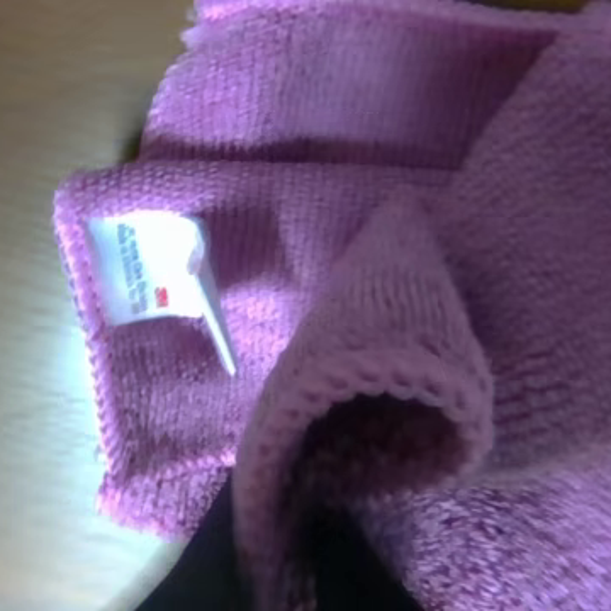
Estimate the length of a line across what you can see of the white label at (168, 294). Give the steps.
Actual size ≈ 2.3 cm
Edge pixels: (104, 311), (215, 283)
Size in the image = √((215 - 104)² + (311 - 283)²) = 114 px
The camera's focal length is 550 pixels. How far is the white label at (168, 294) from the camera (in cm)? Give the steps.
Depth = focal length · actual size / size in the image = 550 · 2.3 / 114 = 11.1 cm
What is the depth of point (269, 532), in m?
0.070
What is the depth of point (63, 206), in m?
0.104
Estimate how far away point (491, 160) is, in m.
0.101
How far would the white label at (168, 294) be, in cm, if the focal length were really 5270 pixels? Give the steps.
Depth = focal length · actual size / size in the image = 5270 · 2.3 / 114 = 106.3 cm
